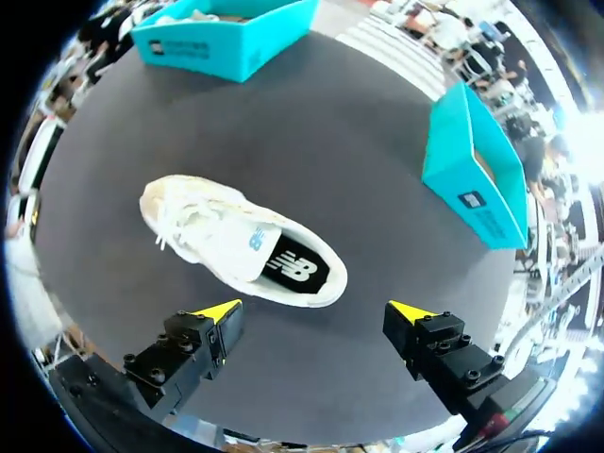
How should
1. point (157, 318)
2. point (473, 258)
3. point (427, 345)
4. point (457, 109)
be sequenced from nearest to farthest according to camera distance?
point (427, 345), point (157, 318), point (457, 109), point (473, 258)

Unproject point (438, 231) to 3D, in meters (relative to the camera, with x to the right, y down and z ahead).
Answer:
(0.263, -0.001, 0.367)

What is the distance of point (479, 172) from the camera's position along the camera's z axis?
0.245 meters

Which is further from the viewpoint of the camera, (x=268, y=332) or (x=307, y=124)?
(x=307, y=124)

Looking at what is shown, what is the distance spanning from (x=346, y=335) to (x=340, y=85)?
0.489 meters

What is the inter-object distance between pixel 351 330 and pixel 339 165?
0.911 ft

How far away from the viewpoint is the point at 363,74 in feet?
1.194

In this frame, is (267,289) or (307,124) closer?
(267,289)

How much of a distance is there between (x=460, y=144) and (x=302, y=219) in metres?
0.319

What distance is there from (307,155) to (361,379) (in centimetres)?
42.1

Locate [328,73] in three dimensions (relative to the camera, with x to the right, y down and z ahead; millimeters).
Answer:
(30, -353, 337)

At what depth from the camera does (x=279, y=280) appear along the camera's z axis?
233 millimetres

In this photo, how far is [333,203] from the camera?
1.016 ft

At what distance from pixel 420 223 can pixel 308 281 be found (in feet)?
0.842

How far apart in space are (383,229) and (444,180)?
6.64 inches

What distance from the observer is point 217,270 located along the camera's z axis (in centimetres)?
16.5

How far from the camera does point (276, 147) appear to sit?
0.293 metres

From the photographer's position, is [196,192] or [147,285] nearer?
[196,192]

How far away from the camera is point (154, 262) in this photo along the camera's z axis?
229 millimetres

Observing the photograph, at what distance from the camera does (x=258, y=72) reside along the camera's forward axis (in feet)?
0.971

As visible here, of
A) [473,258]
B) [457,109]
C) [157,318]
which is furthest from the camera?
[473,258]

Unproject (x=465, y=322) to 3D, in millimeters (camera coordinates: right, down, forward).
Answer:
(409, 245, 383)

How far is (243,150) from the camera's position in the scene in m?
0.279
